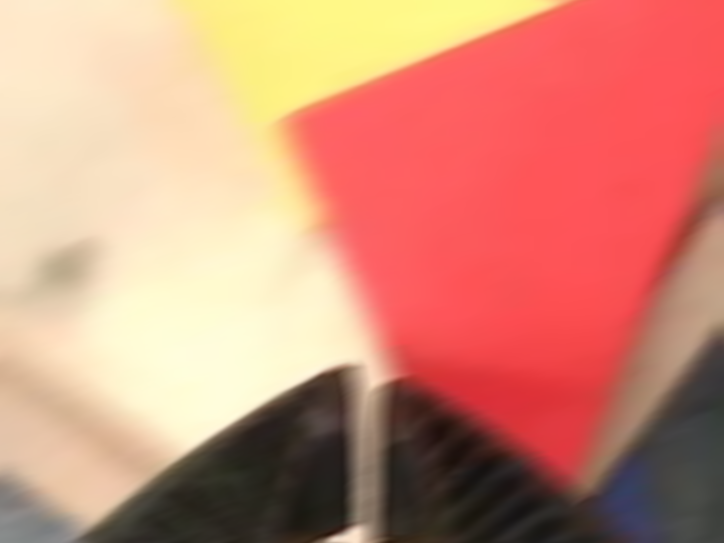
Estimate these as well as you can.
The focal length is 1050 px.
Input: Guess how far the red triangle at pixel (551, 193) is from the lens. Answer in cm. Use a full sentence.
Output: Relative to the camera, the red triangle at pixel (551, 193) sits at a depth of 13.4 centimetres.
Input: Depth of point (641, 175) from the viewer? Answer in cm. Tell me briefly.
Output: The camera depth at point (641, 175) is 13.3 centimetres.
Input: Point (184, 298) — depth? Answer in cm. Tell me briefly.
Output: Point (184, 298) is at a depth of 15.2 centimetres.
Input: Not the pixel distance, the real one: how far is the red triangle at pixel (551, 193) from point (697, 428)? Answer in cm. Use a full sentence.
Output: The direct distance between the red triangle at pixel (551, 193) and point (697, 428) works out to 4.4 centimetres.
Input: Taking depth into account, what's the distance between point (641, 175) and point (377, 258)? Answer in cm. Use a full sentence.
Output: Taking depth into account, point (641, 175) and point (377, 258) are 3.6 centimetres apart.
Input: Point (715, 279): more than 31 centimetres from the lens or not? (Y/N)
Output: N
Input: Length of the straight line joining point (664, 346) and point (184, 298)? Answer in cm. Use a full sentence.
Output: In the real scene, point (664, 346) and point (184, 298) are separated by 6.7 centimetres, point to point.
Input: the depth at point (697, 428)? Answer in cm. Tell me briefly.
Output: Point (697, 428) has a depth from the camera of 15.0 centimetres.
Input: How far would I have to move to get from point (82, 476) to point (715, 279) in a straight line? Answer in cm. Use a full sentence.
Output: Point (715, 279) lies at a distance from point (82, 476) of about 9.1 centimetres.
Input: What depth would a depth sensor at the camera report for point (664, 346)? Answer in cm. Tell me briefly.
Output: The depth of point (664, 346) is 14.2 centimetres.
